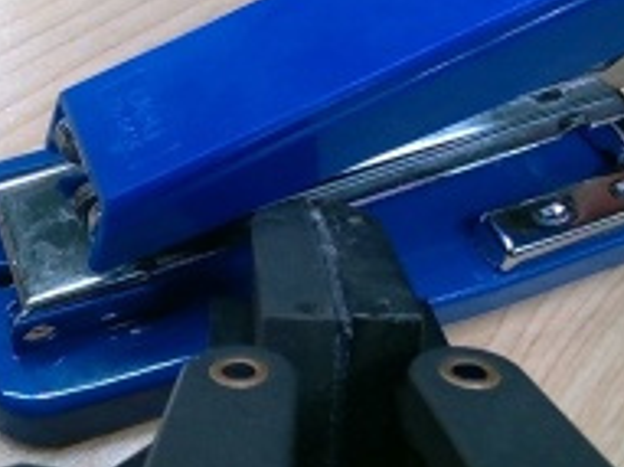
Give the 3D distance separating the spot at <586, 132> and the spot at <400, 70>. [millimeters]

approximately 62 mm

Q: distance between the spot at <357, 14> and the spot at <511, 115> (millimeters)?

approximately 40 mm

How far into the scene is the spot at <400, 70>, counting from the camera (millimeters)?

approximately 94 mm

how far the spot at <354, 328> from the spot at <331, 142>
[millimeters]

approximately 40 mm

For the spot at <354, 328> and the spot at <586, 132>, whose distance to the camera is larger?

the spot at <586, 132>

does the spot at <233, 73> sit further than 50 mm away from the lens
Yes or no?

yes

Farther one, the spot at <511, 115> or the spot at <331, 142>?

the spot at <511, 115>

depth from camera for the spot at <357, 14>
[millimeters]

approximately 100 mm

